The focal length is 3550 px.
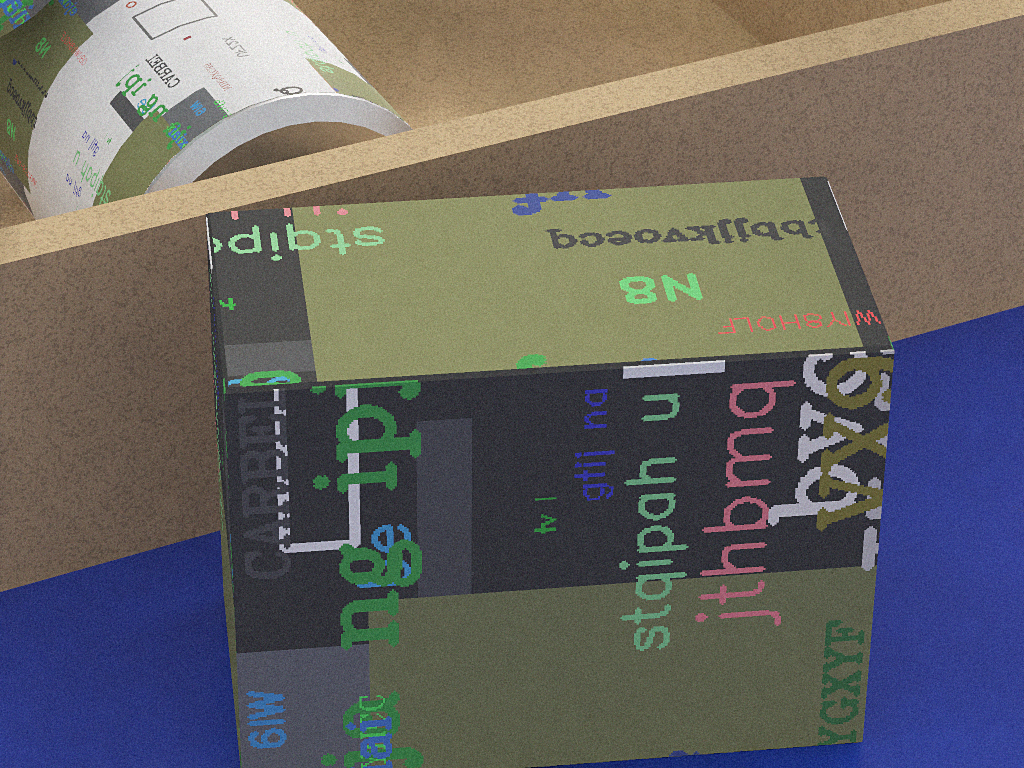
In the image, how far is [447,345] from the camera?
2.019 feet

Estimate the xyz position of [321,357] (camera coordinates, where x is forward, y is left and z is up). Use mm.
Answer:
(612, 33, 5)

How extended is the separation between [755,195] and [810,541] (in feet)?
0.220

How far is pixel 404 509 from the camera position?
0.622 meters

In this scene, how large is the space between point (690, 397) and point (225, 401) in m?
0.081

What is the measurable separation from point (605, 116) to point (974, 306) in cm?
11.8

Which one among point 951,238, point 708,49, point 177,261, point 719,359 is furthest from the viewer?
point 708,49

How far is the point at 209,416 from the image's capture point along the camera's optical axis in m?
0.705

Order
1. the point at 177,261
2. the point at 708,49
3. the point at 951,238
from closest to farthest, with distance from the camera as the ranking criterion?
the point at 177,261 < the point at 951,238 < the point at 708,49

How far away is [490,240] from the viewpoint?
644mm

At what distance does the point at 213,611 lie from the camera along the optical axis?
699 mm

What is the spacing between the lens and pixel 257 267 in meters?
0.636

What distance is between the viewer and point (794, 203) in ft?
2.152

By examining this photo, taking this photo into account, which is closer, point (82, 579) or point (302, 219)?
point (302, 219)

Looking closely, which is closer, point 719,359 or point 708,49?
point 719,359

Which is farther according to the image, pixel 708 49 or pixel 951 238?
pixel 708 49

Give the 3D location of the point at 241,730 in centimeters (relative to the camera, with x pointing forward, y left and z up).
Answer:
(64.6, 4.9, -6.3)

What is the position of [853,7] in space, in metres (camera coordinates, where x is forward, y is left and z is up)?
(0.840, -0.081, 0.089)

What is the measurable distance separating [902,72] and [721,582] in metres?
0.149

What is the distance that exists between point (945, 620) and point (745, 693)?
61 mm

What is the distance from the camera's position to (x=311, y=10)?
900mm

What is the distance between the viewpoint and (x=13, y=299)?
2.195ft

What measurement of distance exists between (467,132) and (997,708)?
0.154m
